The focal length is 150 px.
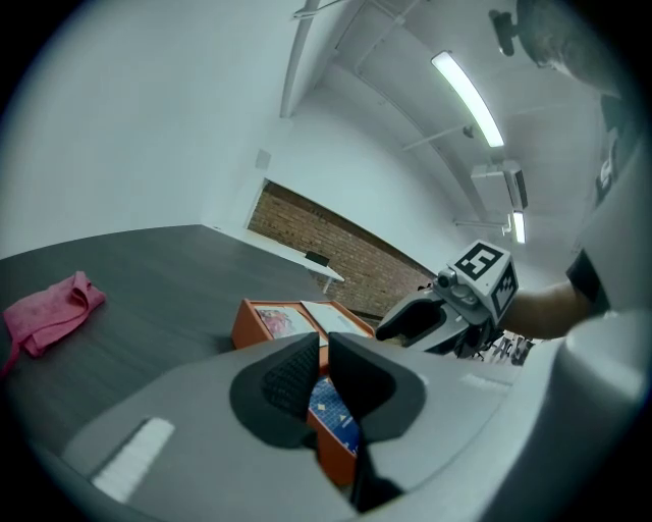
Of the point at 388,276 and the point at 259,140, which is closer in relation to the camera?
the point at 259,140

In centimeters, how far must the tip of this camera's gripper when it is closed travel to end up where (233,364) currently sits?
7.2

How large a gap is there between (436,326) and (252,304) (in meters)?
0.263

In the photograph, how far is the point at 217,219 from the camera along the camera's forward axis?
3.656 ft

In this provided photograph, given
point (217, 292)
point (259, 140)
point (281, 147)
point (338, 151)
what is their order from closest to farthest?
1. point (217, 292)
2. point (259, 140)
3. point (281, 147)
4. point (338, 151)

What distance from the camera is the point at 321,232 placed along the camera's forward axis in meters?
2.039

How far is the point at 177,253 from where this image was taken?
37.6 centimetres

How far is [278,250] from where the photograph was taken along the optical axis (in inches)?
48.29

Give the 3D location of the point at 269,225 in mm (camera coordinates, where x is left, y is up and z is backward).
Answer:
(634, 410, -1819)

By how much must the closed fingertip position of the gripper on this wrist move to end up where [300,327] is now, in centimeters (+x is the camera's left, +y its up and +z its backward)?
(3.8, -4.5, -9.9)

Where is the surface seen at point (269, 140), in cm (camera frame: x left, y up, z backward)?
(54.9, 126.8, -135.8)

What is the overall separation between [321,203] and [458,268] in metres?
1.816

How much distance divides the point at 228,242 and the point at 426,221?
294.5cm

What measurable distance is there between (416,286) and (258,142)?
11.467 ft

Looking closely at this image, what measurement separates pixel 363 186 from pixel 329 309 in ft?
6.610

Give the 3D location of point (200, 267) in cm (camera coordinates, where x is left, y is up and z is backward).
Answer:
(34.8, -2.4, -37.8)

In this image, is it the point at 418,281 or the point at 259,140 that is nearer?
the point at 259,140

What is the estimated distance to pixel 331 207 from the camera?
1881 millimetres

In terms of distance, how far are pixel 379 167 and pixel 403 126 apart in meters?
0.732

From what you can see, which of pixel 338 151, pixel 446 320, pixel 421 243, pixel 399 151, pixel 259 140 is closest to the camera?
pixel 446 320

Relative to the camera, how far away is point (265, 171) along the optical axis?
150.0cm

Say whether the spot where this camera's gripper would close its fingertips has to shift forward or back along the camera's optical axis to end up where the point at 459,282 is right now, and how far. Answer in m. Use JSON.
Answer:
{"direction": "forward", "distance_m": 0.053}

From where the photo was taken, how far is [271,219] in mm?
1811

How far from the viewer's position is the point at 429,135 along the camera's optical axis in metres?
1.594

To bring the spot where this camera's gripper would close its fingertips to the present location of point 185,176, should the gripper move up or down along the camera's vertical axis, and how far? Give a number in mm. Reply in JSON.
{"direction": "up", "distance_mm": 418}

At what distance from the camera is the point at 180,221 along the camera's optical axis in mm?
611

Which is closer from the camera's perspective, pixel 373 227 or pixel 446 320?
pixel 446 320
